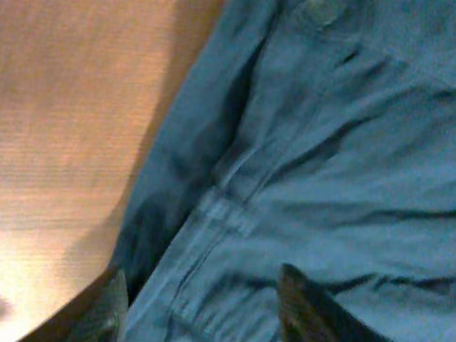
how far do the fingers have to go forward to get to the blue fabric at 324,169
[a] 0.08m [b] 0.04m
[a]
Must the end effector translate rightward to align with the blue fabric at 324,169?
[a] No [b] Yes
[b]
